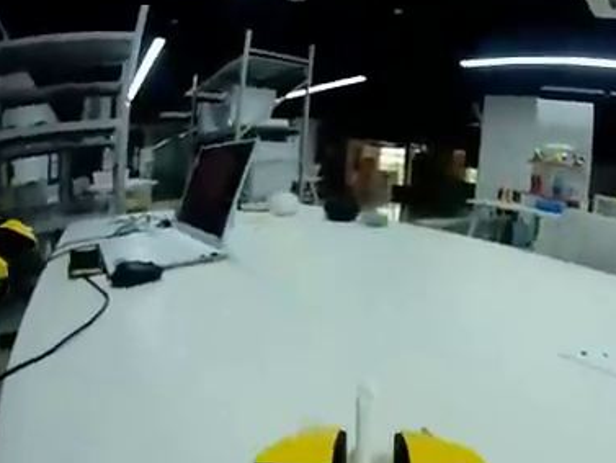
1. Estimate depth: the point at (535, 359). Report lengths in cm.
31.0 centimeters
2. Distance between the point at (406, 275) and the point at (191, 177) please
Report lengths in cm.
66.9 centimeters
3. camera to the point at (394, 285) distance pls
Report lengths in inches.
22.3 inches
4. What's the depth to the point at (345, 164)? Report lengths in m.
5.525 meters
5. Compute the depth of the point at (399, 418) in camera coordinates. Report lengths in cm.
24.2 centimeters
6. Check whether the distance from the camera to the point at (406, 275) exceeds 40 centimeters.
yes
